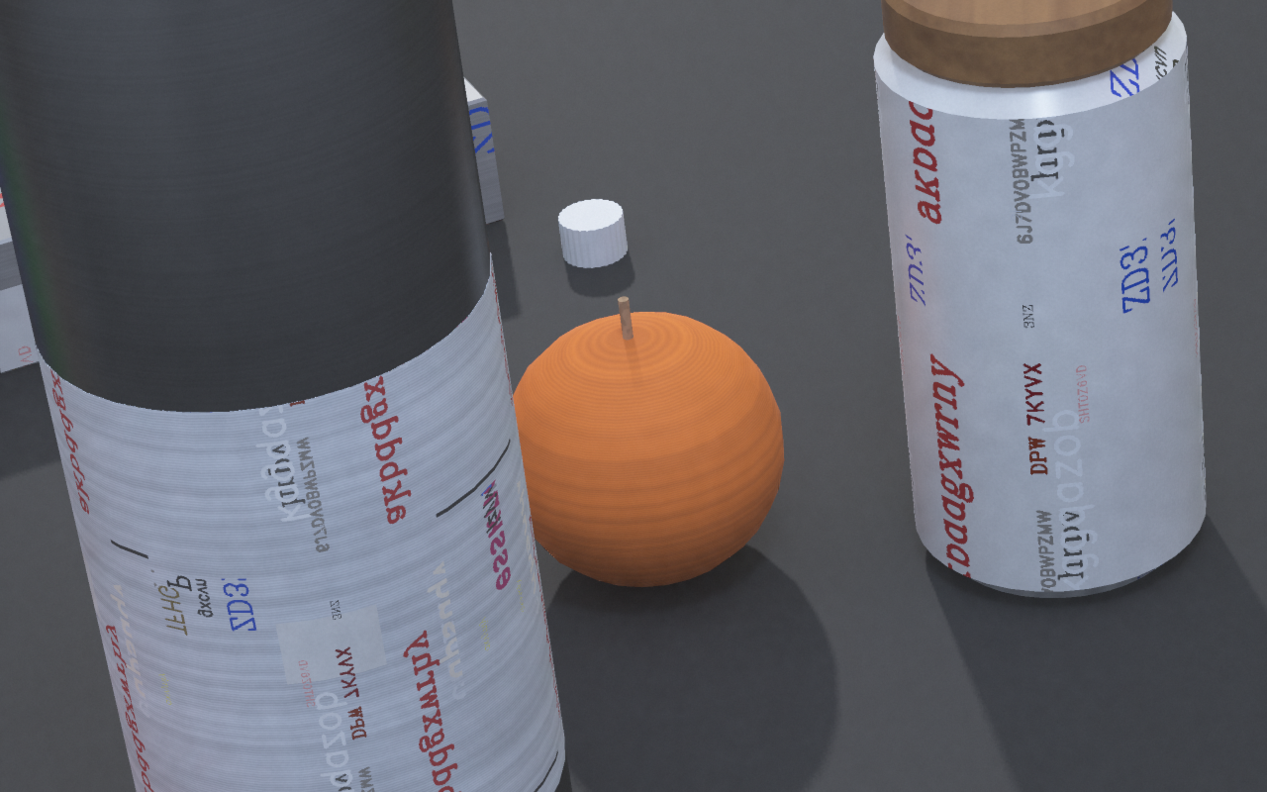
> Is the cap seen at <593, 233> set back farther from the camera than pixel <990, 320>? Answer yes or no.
Yes
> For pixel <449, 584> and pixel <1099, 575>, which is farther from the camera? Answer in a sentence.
Comparing pixel <449, 584> with pixel <1099, 575>, the object at greater depth is pixel <1099, 575>.
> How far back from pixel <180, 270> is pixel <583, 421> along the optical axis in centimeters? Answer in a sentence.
Along the optical axis, pixel <583, 421> lies beyond pixel <180, 270> by 19.4 centimeters.
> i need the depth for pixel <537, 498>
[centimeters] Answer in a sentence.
Seen from the camera, pixel <537, 498> lies at a depth of 88.0 centimeters.
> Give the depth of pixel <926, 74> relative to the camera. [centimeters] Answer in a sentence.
The distance from the camera to pixel <926, 74> is 82.3 centimeters.
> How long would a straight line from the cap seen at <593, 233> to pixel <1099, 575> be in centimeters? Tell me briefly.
Straight-line distance, the cap seen at <593, 233> to pixel <1099, 575>: 21.7 centimeters.
